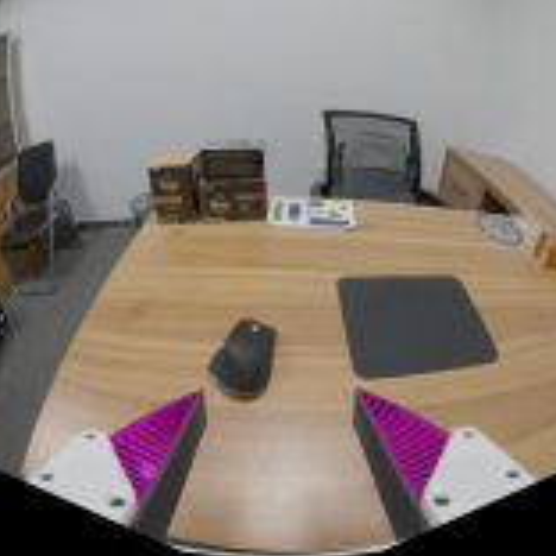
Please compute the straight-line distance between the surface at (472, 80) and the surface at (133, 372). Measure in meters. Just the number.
2.174
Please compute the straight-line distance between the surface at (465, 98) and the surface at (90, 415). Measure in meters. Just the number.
2.216
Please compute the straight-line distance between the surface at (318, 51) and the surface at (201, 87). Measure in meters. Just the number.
0.705
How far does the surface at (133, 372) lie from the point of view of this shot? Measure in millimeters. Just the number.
389
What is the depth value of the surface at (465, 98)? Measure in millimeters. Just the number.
1428
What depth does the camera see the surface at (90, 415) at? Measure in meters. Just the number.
0.330
